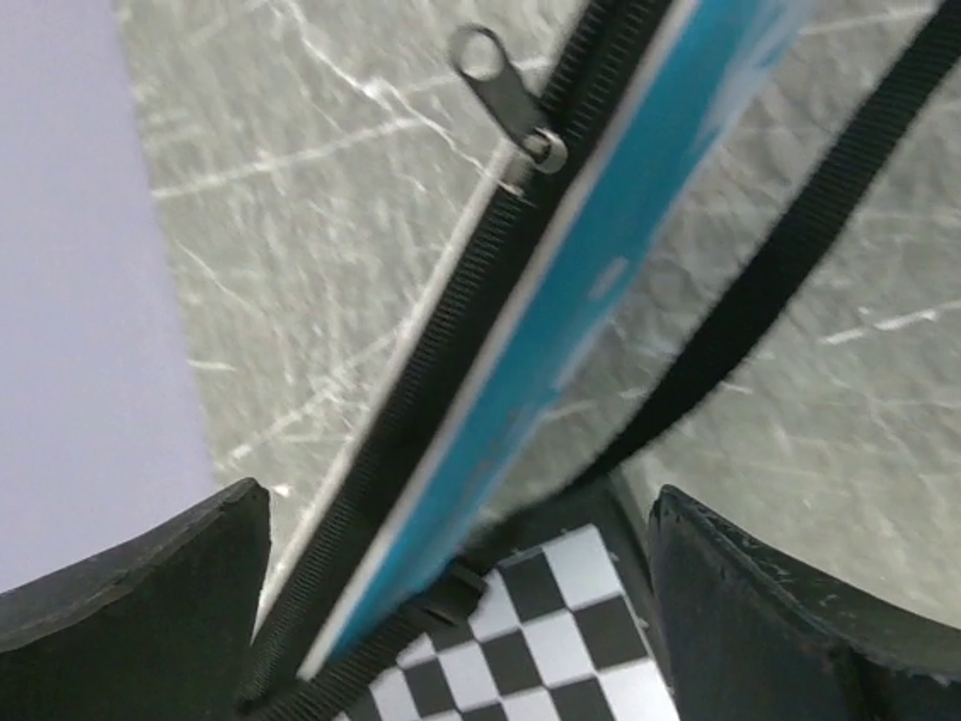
Is the black strap at column 283, row 720 left or right of the robot hand?
1. left 2. right
1

From where this photo was taken, how far away is the black strap at column 283, row 720?
1. 451 mm 2. 192 mm 3. 295 mm 4. 692 mm
2

